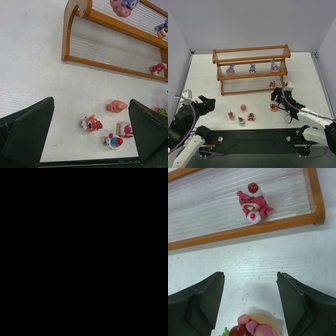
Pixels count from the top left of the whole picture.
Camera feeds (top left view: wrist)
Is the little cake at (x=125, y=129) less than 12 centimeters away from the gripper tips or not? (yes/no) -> No
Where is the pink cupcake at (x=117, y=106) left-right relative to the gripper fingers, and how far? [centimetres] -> Right 6.3 centimeters
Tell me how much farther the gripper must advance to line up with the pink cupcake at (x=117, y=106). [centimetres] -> ~11.4 centimeters
